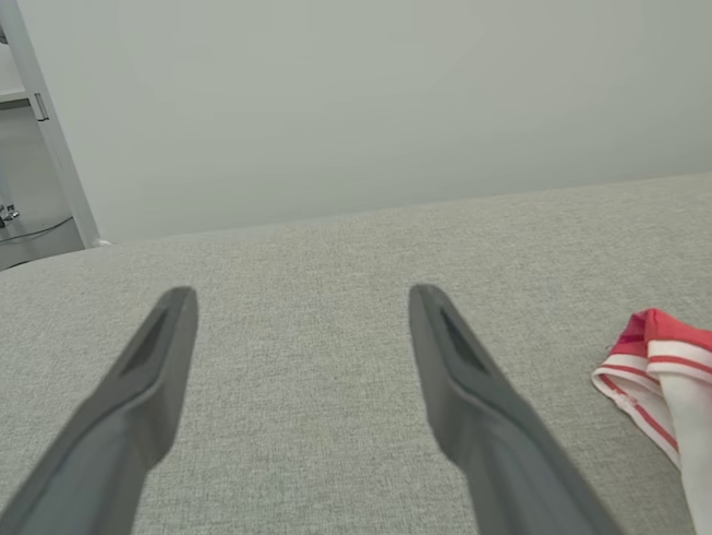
Camera distance of the spot at pixel (x=84, y=463) in centimeters? A rough figure will do. Format: JSON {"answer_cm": 6}
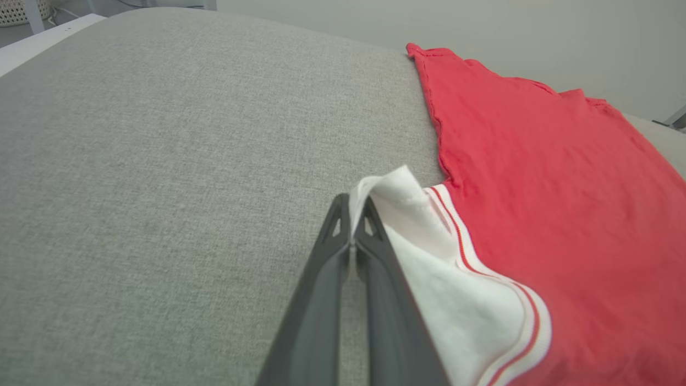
Camera distance of the spot at pixel (x=157, y=109) in centimeters? A rough figure will do. Format: JSON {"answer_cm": 20}
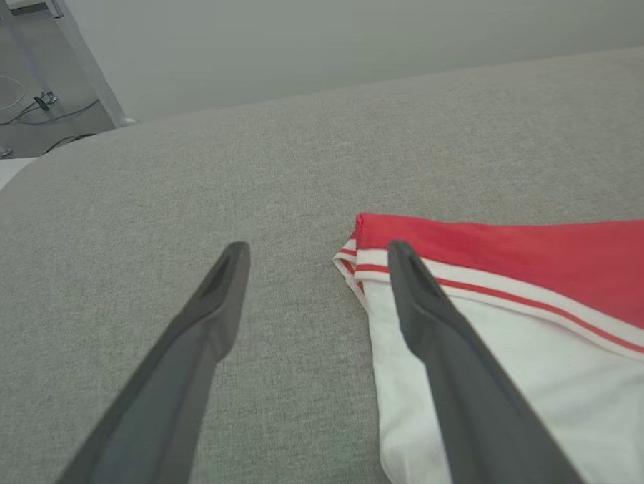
Camera distance of the spot at pixel (x=0, y=127) in centimeters? A rough figure will do. Format: JSON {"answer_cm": 121}
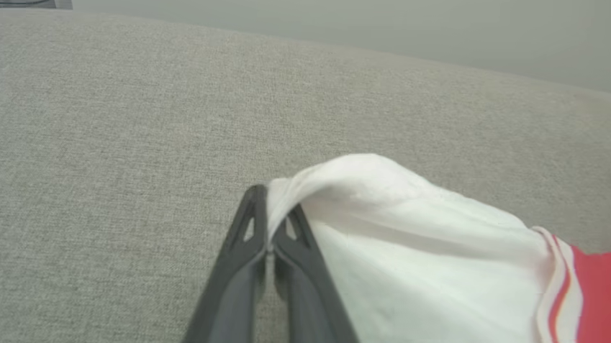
Camera distance of the spot at pixel (x=472, y=110) in centimeters? A rough figure will do. Format: JSON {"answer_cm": 31}
